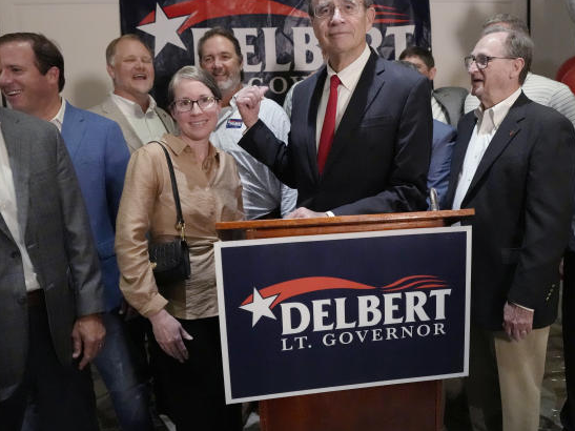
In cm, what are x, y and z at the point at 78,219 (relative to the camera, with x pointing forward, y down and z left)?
(151, 1, 65)

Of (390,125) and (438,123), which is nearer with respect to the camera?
(390,125)

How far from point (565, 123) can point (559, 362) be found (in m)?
2.01

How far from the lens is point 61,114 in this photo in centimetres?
202

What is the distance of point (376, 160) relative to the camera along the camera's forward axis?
1.33 meters

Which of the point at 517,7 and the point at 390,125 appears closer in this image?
the point at 390,125

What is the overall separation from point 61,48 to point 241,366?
3.48 m

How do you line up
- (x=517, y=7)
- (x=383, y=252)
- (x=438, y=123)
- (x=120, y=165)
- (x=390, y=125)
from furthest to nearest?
(x=517, y=7) → (x=438, y=123) → (x=120, y=165) → (x=390, y=125) → (x=383, y=252)

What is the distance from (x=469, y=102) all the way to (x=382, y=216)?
1.86 m

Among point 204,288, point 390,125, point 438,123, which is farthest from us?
point 438,123

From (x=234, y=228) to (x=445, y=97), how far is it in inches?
94.7

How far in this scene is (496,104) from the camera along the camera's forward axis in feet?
5.57

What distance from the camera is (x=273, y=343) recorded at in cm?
109

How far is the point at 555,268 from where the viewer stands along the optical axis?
1.57 m

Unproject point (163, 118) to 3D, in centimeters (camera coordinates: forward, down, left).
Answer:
(286, -59, 74)

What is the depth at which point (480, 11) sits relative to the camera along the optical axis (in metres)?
3.87

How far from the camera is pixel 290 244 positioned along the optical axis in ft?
3.41

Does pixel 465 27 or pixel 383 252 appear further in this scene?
pixel 465 27

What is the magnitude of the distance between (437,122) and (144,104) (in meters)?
1.67

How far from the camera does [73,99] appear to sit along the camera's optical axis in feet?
12.5

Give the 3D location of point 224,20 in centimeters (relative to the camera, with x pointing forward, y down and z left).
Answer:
(371, -155, 49)

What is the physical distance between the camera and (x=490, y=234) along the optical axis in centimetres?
164

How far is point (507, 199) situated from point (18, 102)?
1973 mm
